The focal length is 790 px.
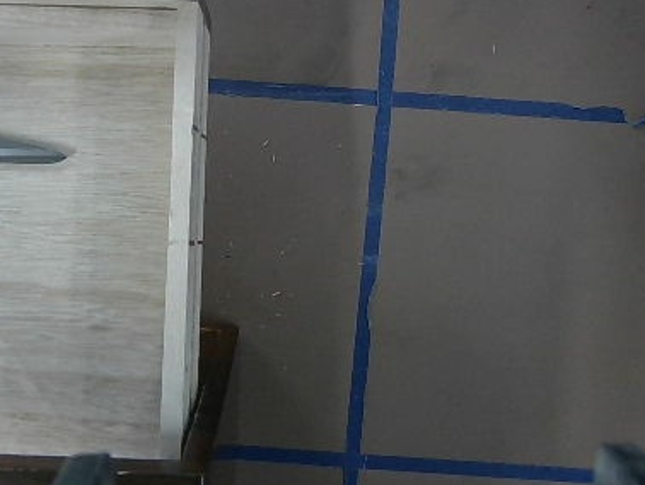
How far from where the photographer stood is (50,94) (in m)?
0.382

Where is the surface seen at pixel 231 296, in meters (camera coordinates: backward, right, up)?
(-0.511, -0.059, -0.034)

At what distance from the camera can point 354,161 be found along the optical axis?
19.73 inches

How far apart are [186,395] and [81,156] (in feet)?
0.418

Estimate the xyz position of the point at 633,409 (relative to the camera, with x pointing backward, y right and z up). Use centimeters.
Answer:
(-53.6, 20.3, -10.8)

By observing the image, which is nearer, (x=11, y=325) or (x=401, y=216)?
(x=11, y=325)

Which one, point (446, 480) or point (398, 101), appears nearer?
point (398, 101)

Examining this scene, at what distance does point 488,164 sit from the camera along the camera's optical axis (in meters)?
0.506

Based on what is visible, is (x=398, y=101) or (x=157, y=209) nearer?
(x=157, y=209)

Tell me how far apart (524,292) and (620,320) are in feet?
0.213

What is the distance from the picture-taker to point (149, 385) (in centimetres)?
38.7

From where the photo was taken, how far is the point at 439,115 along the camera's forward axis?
0.499 m

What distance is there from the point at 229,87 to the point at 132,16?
144 mm

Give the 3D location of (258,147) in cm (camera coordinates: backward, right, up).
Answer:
(-49.7, -4.0, 6.0)

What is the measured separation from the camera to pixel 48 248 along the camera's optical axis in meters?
0.384

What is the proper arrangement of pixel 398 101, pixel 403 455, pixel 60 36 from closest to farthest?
pixel 60 36, pixel 398 101, pixel 403 455

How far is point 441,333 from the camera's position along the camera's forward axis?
52.2cm

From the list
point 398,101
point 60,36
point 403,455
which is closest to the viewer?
point 60,36

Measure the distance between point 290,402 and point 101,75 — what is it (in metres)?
0.250

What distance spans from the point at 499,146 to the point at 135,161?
237mm

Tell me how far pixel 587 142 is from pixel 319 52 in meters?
0.179

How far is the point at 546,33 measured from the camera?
1.620ft

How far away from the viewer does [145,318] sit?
386 millimetres
